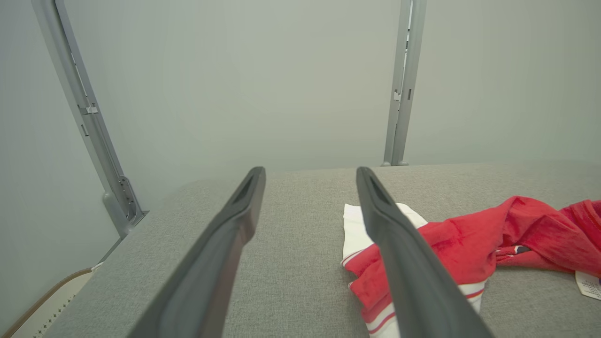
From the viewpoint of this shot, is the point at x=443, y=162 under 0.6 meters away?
No
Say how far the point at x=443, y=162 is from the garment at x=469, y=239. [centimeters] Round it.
Approx. 71 centimeters
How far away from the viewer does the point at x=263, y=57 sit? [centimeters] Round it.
Approx. 69 centimeters
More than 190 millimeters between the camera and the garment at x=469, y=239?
Yes
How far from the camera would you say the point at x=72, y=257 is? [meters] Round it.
Approx. 0.59 meters
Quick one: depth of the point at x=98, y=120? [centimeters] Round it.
Approx. 74 centimeters
